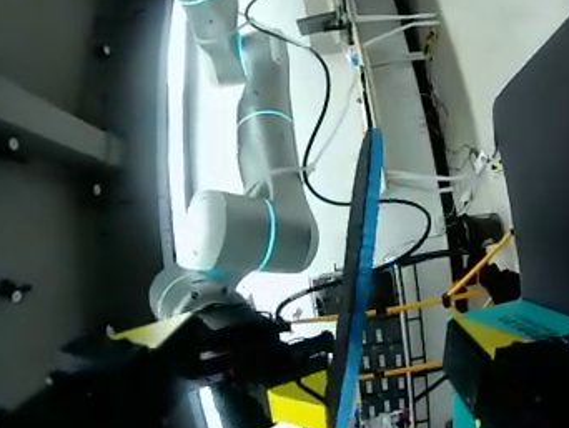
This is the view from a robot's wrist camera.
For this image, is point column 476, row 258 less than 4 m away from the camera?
Yes

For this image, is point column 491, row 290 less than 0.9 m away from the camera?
No

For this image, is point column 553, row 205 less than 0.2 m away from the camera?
No

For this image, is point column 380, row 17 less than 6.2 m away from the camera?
Yes

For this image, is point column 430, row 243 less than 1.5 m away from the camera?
No

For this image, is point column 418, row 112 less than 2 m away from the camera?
No

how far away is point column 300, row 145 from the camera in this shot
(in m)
3.17 m

